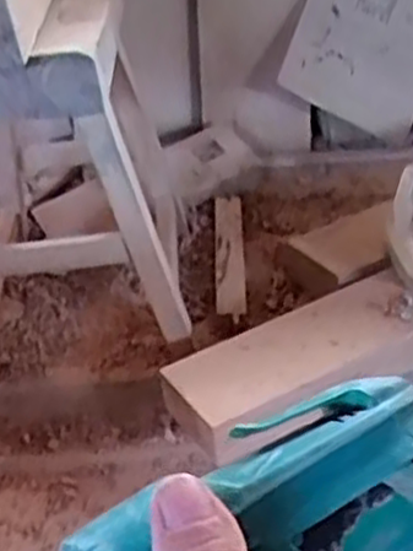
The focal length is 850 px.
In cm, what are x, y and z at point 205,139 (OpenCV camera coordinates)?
(0.0, -25.8, 169.2)

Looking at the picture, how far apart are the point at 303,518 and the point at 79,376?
1.064 m

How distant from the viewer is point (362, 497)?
290 millimetres

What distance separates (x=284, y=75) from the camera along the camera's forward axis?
5.468ft

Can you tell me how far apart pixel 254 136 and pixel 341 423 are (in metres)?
1.489

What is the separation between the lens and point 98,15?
1.181 m

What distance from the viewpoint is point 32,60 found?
3.359 ft

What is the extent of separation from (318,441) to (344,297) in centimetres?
97.5

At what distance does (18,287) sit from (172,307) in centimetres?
34.0

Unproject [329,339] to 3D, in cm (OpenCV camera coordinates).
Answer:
(17.4, 9.0, 119.9)

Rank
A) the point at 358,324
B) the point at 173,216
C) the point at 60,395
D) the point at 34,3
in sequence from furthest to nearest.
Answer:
the point at 173,216, the point at 60,395, the point at 358,324, the point at 34,3

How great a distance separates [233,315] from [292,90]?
0.549m

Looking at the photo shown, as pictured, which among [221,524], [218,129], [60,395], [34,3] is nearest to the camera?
[221,524]

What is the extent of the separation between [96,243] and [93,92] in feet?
0.752

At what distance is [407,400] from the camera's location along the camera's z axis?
1.042 feet

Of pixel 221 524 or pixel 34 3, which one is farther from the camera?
pixel 34 3

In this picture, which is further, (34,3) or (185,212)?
(185,212)

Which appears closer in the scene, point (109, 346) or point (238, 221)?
point (109, 346)

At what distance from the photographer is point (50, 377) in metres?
1.318

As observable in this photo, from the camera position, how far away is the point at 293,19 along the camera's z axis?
1776 millimetres

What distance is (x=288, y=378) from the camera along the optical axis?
1.172 m

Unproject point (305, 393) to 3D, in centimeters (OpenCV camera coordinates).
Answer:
(13.9, 16.5, 117.7)

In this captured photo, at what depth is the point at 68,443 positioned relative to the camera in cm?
129.7
